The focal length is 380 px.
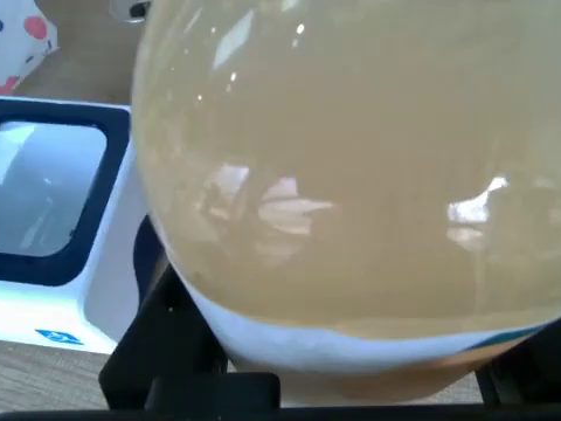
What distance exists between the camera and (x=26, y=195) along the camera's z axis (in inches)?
7.08

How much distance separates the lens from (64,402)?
0.611ft

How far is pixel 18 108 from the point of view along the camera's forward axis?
207 mm

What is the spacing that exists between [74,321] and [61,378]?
4.9cm

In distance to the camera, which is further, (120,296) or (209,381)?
(120,296)

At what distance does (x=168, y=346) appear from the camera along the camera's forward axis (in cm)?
7.8

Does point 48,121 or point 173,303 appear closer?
point 173,303

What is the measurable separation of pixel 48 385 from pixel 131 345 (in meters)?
0.153

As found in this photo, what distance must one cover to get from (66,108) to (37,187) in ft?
0.165

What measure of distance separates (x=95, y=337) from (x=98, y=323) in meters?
0.013

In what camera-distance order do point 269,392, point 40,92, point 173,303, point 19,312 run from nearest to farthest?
point 269,392, point 173,303, point 19,312, point 40,92

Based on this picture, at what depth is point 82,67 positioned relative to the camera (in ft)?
1.047

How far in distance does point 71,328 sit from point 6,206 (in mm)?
63

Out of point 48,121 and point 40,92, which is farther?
point 40,92

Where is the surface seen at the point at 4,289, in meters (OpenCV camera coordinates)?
(-0.113, 0.032, 0.161)

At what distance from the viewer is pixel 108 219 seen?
180mm

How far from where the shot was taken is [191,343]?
0.256ft

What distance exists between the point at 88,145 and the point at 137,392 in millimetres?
158

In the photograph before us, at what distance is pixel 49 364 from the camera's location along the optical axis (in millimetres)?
197

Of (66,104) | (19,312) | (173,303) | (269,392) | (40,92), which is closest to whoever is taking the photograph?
(269,392)

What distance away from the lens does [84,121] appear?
0.664 feet

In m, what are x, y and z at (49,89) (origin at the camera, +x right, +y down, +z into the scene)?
(-0.181, -0.095, 0.306)

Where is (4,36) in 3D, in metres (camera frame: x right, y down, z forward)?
(-0.201, -0.127, 0.286)
